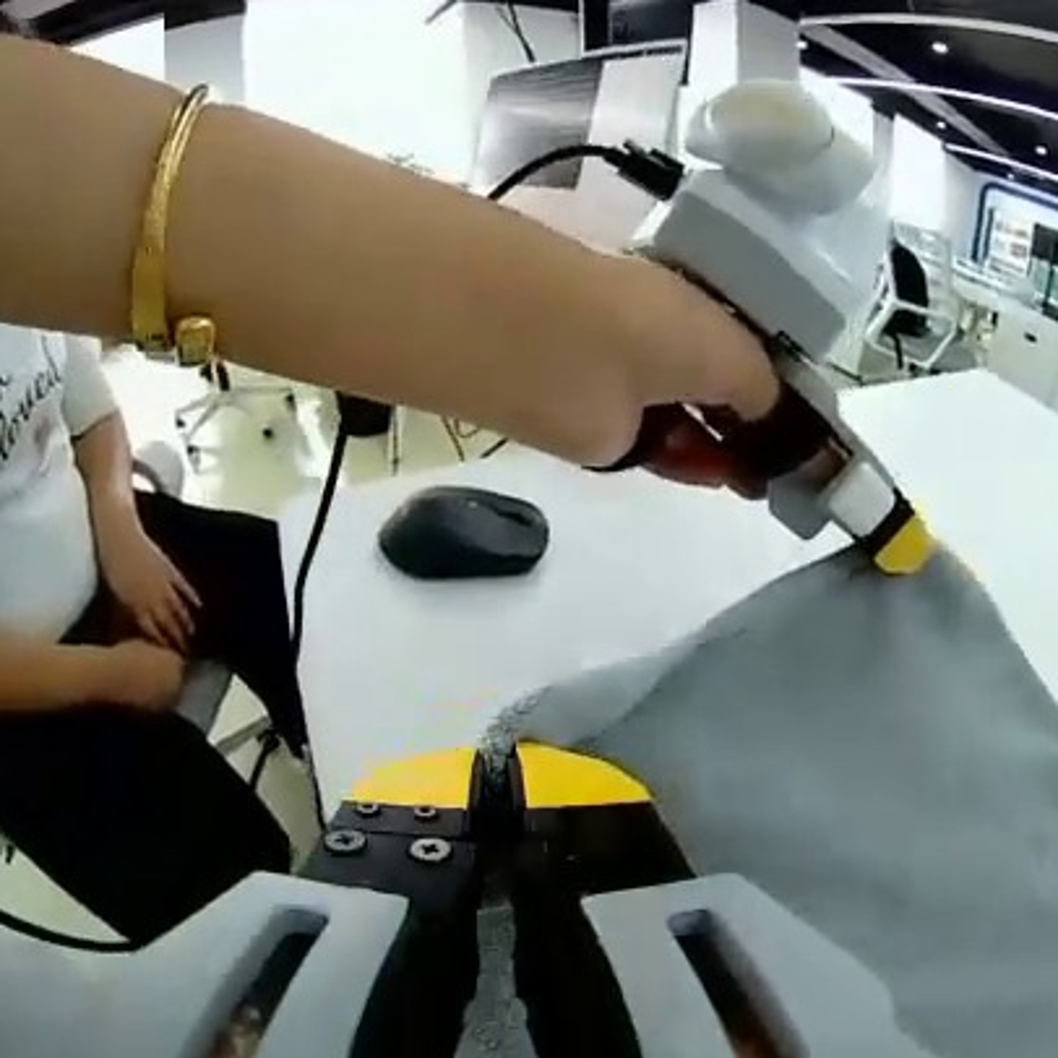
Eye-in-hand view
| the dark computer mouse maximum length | 0.10 meters. |
